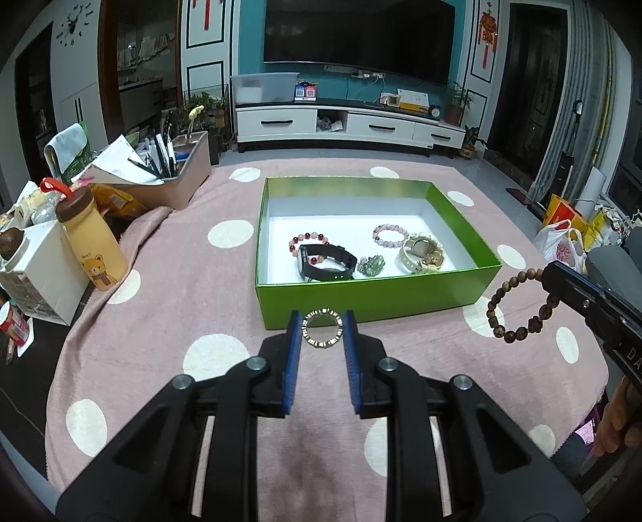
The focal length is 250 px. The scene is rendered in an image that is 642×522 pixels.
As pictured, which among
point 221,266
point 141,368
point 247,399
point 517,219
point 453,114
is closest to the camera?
point 247,399

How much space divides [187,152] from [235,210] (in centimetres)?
18.9

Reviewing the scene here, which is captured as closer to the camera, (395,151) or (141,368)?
(141,368)

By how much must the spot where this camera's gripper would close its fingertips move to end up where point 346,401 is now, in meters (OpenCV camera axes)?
(0.024, 0.100, 0.066)

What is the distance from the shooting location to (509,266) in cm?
34.5

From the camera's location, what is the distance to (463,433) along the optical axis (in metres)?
0.04

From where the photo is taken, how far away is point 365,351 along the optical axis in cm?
8.8

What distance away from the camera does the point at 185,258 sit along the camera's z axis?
0.31m

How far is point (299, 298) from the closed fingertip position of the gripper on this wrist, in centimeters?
8.6

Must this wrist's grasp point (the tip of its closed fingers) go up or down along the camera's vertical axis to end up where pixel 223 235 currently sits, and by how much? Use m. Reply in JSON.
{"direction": "up", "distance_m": 0.063}

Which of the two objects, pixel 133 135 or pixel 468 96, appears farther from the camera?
pixel 468 96

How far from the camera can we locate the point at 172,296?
26.4 cm

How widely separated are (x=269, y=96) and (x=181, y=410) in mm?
1913

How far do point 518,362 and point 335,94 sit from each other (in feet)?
7.21

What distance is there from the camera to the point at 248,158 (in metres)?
1.66

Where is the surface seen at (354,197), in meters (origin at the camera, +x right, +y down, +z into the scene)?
(0.054, -0.090, 0.383)

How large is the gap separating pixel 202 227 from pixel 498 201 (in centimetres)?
199.2

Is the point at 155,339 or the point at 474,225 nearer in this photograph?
the point at 155,339

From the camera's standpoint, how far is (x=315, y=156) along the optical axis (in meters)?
1.72

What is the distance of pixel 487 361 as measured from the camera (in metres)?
0.22

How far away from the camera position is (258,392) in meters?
0.07

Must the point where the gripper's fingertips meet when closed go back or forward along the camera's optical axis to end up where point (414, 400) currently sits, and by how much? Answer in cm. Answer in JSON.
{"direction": "back", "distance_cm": 7.1}

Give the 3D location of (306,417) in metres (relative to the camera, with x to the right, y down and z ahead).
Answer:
(-0.013, 0.144, 0.183)

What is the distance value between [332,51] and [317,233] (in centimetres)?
194.8

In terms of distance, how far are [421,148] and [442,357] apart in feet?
7.13

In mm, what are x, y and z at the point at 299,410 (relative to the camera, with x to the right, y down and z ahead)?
(-19, 139, 188)

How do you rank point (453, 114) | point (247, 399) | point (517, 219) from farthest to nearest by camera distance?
1. point (453, 114)
2. point (517, 219)
3. point (247, 399)
